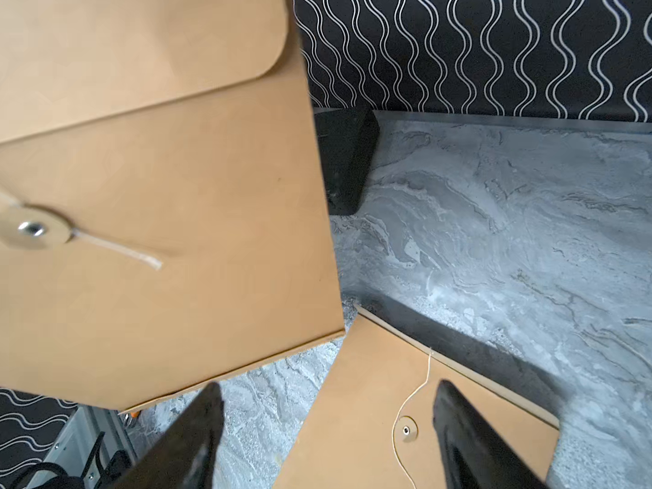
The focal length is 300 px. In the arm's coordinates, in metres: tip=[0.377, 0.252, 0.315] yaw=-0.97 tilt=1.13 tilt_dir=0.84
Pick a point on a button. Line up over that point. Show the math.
Button: at (32, 229)
Going straight down, the gripper lands at: (462, 440)
Error right in the picture ≈ -0.119 m
Error up in the picture ≈ 0.061 m
Picture right, in the arm's axes = (cos(yaw), sin(yaw)) = (cos(-0.97), sin(-0.97)) = (0.565, -0.825)
Picture up, in the arm's axes = (-sin(yaw), cos(yaw)) = (0.825, 0.565)
Move = error right × picture right + error up × picture up = -0.119 × (0.565, -0.825) + 0.061 × (0.825, 0.565) = (-0.017, 0.133) m
New position = tip + move = (0.377, 0.252) + (-0.017, 0.133) = (0.360, 0.385) m
Length of the move = √((-0.017)² + 0.133²) = 0.134 m
Lined up to begin with (within 0.02 m)? 0.134 ≥ 0.02, so no
